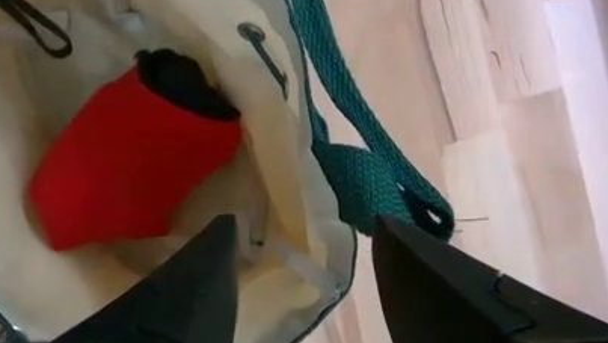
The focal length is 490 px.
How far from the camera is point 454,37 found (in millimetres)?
301

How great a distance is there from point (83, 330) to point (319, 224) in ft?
0.344

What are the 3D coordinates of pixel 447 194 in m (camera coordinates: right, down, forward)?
(0.086, 0.014, 0.306)

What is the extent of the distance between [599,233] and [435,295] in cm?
29.6

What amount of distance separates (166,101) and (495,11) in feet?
0.685

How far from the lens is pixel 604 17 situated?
31.4cm

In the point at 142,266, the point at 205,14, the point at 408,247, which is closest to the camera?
the point at 408,247

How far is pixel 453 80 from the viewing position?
30.2 centimetres

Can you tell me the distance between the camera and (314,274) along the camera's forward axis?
16.5 centimetres

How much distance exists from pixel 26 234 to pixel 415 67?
22.8 centimetres

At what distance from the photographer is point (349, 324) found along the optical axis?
303 millimetres

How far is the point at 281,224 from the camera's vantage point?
0.845ft

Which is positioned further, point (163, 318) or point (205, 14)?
point (205, 14)

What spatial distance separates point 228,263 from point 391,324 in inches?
1.38

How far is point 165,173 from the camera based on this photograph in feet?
0.742

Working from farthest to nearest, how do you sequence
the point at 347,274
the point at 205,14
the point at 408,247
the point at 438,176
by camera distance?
the point at 438,176 > the point at 205,14 > the point at 347,274 > the point at 408,247

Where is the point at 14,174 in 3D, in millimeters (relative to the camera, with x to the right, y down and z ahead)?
(-132, 1, 214)

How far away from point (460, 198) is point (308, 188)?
0.583ft

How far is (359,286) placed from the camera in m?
0.302

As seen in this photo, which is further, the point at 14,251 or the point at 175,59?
the point at 175,59

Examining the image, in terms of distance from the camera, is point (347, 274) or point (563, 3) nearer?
point (347, 274)

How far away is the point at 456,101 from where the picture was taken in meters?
0.304

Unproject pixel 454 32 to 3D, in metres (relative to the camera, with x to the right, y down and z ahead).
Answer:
(0.090, -0.084, 0.301)
